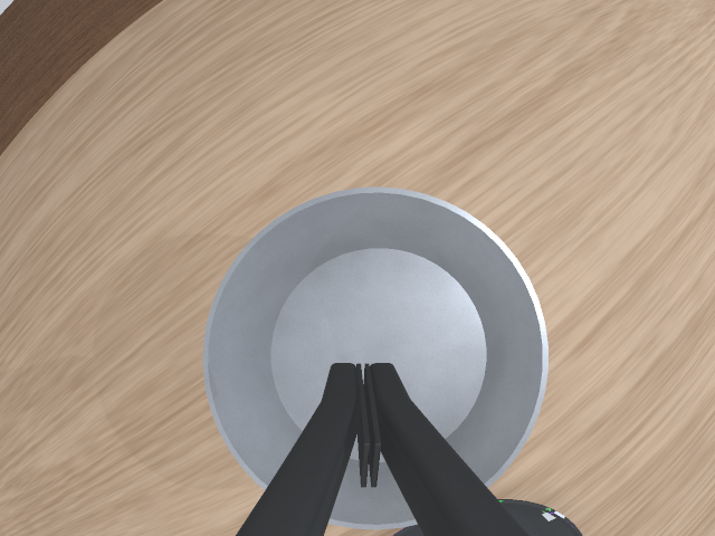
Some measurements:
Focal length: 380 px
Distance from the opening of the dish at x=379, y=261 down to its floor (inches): 2 inches
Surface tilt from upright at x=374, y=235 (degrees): 16°
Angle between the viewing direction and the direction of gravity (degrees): 12°
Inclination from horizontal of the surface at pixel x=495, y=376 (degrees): 74°
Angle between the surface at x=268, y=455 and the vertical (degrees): 14°
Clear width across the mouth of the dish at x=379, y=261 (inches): 5 inches
